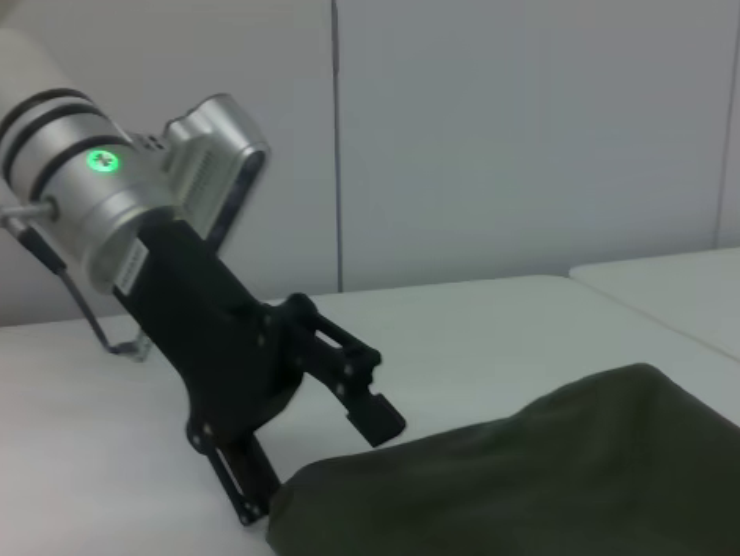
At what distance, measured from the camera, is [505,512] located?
16.96 inches

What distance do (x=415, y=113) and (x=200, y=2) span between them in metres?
0.192

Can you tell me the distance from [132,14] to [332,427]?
13.83 inches

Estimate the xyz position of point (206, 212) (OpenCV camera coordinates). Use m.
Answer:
(-0.082, -0.033, 0.484)

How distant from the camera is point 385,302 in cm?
76.6

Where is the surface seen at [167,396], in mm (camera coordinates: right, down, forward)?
(-123, 72, 581)

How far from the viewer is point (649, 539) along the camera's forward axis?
16.32 inches

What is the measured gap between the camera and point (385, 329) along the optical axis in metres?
0.702

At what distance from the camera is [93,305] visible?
0.742 m

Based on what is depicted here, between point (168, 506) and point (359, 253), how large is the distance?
38.9 cm

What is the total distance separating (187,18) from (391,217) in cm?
22.8

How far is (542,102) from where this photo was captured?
829 mm

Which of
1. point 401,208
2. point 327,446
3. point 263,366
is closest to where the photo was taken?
point 263,366

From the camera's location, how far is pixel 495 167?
0.832 metres

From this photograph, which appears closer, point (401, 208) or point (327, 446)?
point (327, 446)

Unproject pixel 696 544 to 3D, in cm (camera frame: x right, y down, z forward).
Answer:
(14.3, 11.7, 41.2)

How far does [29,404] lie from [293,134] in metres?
0.303

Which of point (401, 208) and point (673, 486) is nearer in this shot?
point (673, 486)

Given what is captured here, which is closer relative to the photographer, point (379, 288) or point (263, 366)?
point (263, 366)

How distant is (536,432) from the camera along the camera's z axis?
0.503 m

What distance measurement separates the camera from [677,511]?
17.21 inches

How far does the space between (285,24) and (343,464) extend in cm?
39.2

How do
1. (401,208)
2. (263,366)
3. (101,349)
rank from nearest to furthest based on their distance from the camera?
(263,366), (101,349), (401,208)
